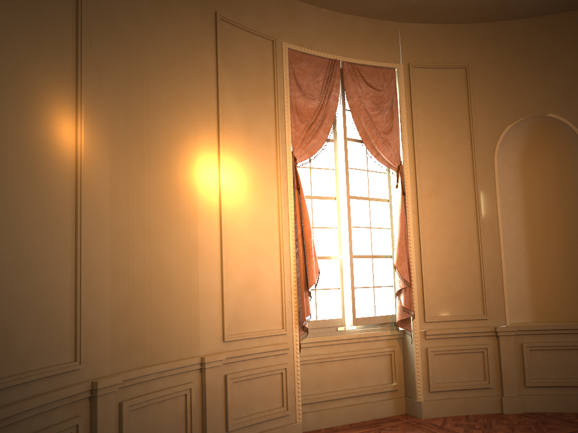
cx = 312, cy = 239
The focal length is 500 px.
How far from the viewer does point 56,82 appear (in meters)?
2.84

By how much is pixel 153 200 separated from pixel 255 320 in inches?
54.9

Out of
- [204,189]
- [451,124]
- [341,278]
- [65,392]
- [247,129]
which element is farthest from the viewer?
[451,124]

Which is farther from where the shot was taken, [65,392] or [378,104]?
[378,104]

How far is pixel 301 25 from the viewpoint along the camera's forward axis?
5.03 metres

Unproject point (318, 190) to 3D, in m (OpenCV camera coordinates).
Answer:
(0.07, -0.51, 5.18)

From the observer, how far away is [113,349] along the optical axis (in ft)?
10.3

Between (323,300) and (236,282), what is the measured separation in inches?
45.9

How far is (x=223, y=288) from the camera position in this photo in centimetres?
408

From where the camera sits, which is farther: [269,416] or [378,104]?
[378,104]

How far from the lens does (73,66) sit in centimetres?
299

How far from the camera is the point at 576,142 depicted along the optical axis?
17.8ft

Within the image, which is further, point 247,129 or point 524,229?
point 524,229

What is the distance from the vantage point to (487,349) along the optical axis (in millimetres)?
5244

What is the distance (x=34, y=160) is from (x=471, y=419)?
445 centimetres

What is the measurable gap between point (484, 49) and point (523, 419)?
396cm

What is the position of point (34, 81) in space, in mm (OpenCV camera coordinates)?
(-1481, -843, 2666)

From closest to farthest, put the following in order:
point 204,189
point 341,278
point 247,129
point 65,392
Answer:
1. point 65,392
2. point 204,189
3. point 247,129
4. point 341,278

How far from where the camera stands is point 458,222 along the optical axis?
5392 millimetres

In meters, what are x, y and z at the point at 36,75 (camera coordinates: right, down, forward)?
(-1.48, -0.88, 2.68)

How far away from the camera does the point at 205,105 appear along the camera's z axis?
414cm

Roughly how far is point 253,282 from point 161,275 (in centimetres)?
96

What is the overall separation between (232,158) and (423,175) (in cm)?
217
